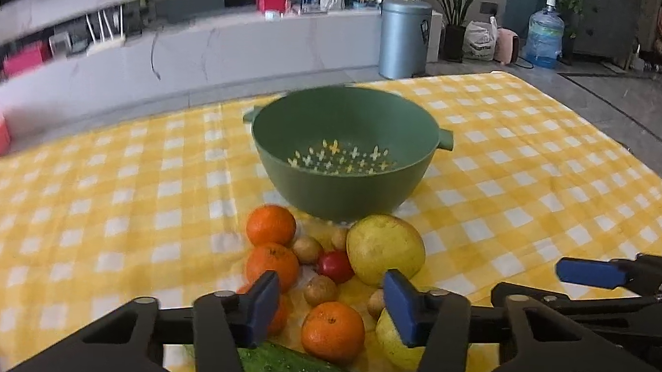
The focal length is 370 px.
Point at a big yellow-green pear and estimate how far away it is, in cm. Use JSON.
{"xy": [385, 249], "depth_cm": 27.9}
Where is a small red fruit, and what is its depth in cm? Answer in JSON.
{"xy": [335, 266], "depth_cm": 30.3}
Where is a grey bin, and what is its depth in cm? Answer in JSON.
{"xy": [403, 36], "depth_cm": 160.1}
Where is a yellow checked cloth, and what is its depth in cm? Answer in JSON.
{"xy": [85, 207], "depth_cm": 37.9}
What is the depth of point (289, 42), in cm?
166.9
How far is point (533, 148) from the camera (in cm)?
50.2
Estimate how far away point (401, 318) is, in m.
0.112
